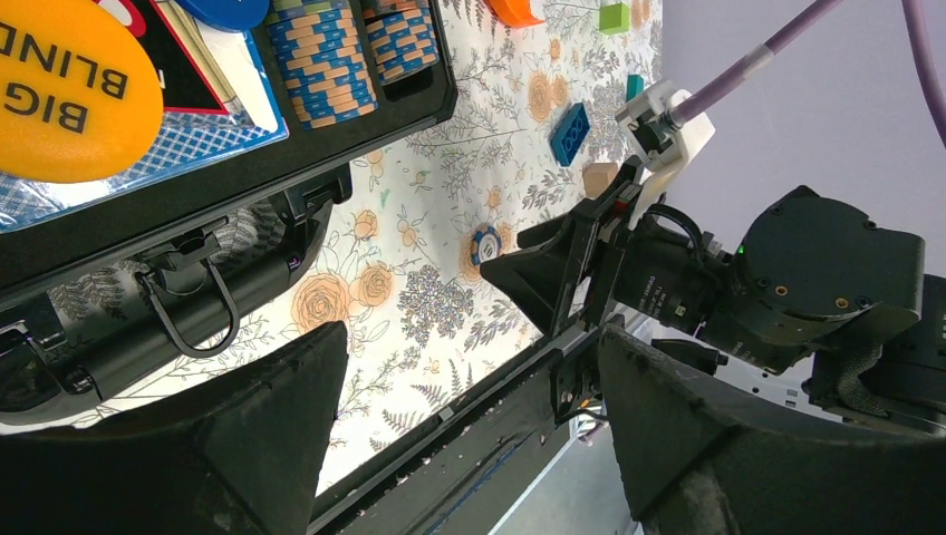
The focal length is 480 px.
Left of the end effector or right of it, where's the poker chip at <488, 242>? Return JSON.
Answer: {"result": "right"}
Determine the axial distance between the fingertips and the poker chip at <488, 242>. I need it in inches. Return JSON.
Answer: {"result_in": 7.7}
